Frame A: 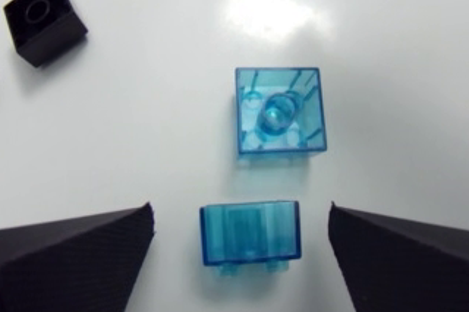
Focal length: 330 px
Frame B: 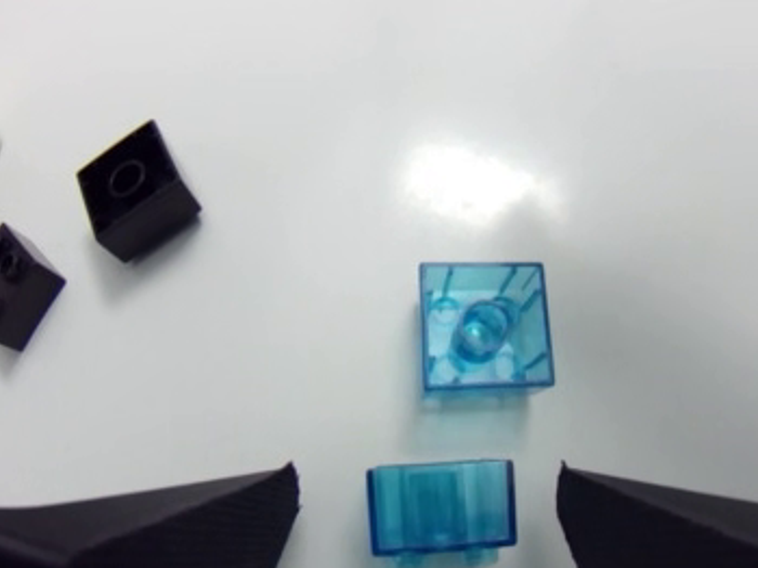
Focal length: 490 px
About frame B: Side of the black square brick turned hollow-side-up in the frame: left.
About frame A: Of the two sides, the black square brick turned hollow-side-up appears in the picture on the left.
